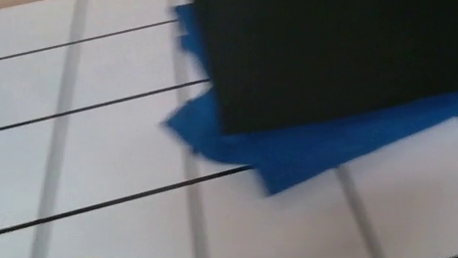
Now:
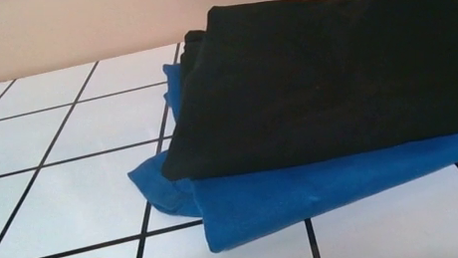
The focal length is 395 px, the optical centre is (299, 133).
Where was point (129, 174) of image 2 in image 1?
[168, 124]
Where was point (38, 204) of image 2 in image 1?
[77, 152]
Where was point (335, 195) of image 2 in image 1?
[363, 145]
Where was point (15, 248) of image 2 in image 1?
[71, 195]
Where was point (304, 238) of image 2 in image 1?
[335, 182]
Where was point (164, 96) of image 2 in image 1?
[175, 38]
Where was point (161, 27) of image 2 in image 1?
out of view
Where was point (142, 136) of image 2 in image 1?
[163, 83]
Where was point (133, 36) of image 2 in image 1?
out of view
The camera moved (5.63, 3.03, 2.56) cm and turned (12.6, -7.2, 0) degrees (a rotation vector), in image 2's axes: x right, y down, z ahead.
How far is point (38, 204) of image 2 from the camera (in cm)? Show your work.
Same point in image 1: (77, 152)
Lens distortion: small
Corrected for the turn = (77, 152) rotated by (-12.6, 7.2, 0) degrees = (132, 238)
Parallax in x = 132 - 38 = 94 px
Pixels from centre = 132 - 299 = -167 px
Depth = (focal length × move right - pixels from centre × move ahead) / parallax = (395 × 5.63 - (-167) × 2.56) / 94 = (2223.85 - (-427.52)) / 94 = 2651.37 / 94 = 28.2 cm
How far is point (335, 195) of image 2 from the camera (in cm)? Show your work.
Same point in image 1: (363, 145)
Lens distortion: small
Corrected for the turn = (363, 145) rotated by (-12.6, 7.2, 0) degrees = (418, 236)
Parallax in x = 418 - 335 = 83 px
Pixels from centre = 418 - 299 = 119 px
Depth = (focal length × move right - pixels from centre × move ahead) / parallax = (395 × 5.63 - 119 × 2.56) / 83 = (2223.85 - 304.64) / 83 = 1919.21 / 83 = 23.1 cm
